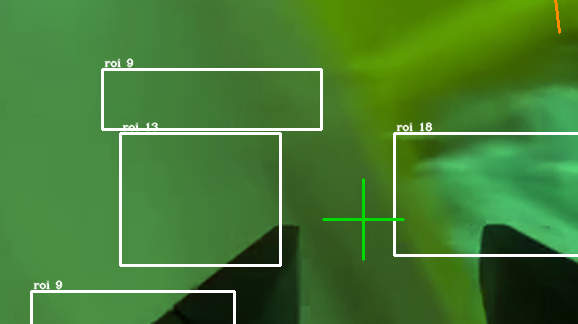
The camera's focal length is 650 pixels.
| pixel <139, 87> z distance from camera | 261 millimeters. |
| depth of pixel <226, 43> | 264 millimeters. |
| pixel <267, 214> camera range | 255 millimeters. |
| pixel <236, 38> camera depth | 264 millimeters. |
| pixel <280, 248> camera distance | 95 millimeters. |
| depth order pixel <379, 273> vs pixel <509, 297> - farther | Pixel <379, 273>. |
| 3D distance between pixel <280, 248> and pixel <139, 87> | 181 millimeters. |
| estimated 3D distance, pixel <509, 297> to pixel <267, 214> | 170 millimeters. |
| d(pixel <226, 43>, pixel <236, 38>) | 4 millimeters. |
